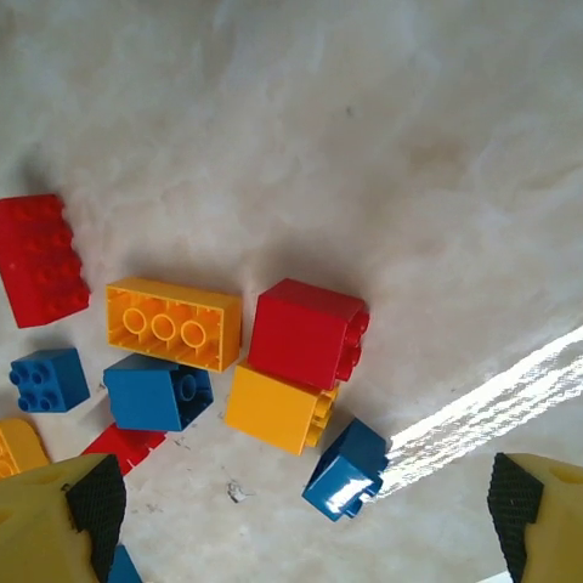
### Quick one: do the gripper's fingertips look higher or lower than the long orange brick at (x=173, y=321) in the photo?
lower

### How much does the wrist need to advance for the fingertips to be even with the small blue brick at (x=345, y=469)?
8 cm

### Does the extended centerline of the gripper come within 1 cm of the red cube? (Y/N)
N

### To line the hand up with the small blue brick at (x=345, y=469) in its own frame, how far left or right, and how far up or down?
right: 2 cm; down: 8 cm

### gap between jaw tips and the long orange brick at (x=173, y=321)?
14 cm

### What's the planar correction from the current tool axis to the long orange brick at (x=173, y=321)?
left: 6 cm; down: 3 cm

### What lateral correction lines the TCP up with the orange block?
left: 1 cm

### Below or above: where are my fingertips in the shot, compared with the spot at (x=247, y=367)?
below

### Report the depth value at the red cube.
19 cm

